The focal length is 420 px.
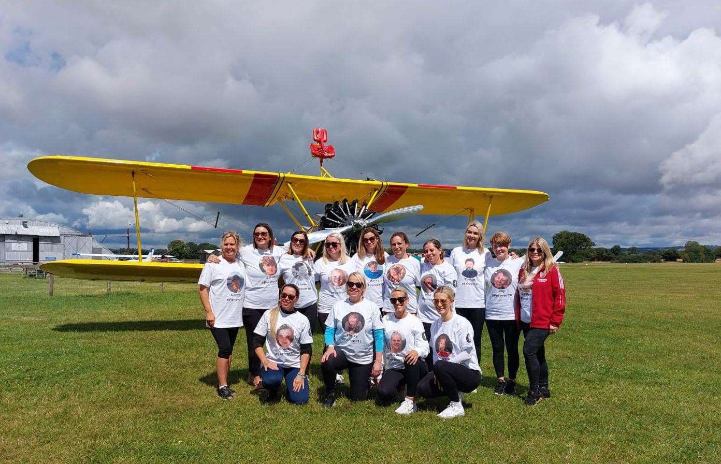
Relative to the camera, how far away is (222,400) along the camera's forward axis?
4398mm

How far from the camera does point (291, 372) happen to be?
14.3 feet

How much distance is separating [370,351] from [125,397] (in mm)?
2626

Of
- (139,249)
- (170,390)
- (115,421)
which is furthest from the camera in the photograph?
(139,249)

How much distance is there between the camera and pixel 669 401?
443cm

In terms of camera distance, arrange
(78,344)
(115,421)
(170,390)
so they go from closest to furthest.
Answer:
(115,421)
(170,390)
(78,344)

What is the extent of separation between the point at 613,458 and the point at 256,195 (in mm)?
9103

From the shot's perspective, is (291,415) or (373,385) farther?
(373,385)

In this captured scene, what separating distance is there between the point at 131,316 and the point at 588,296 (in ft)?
51.5

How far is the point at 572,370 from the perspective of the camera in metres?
5.66

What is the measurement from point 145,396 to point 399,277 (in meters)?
3.02

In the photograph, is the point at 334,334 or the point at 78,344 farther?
the point at 78,344

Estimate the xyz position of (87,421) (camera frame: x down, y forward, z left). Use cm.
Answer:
(170, 376, 244)

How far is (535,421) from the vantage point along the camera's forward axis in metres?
3.85

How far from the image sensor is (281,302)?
172 inches

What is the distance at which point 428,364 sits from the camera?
4.75m

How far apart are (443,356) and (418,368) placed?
0.95 feet

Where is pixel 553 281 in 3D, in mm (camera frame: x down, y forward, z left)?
(494, 4160, -1908)

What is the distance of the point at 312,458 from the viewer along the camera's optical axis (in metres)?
3.14

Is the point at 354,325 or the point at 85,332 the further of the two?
the point at 85,332

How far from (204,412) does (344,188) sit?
24.8 feet

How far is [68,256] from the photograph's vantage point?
57344 mm

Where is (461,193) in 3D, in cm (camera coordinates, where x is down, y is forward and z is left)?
(-105, 1141, -273)
